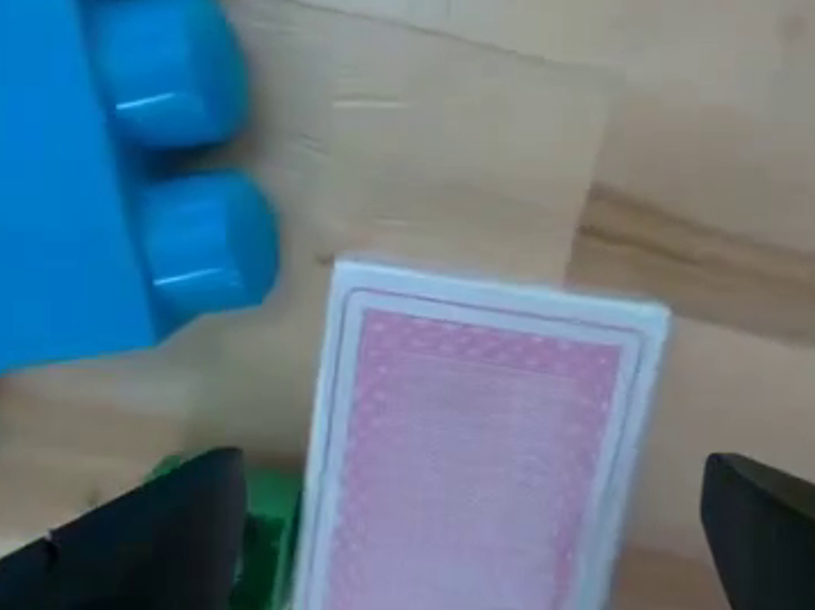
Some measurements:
Was the camera aimed too far left to have the blue brick seen at (23, 149) centred? no
If a loop walks image rows from top to bottom, which of the blue brick seen at (23, 149) or the pink-backed card seen at (476, 399) does it hit last? the pink-backed card
If we keep only the pixel columns to the left of the blue brick seen at (23, 149)'s center, is the pink-backed card seen at (476, 399)'s center kept? no
If y counts upward from the bottom of the image, does max(y of the blue brick seen at (23, 149), y of the pink-backed card seen at (476, 399)) equal the y of the blue brick seen at (23, 149)? yes
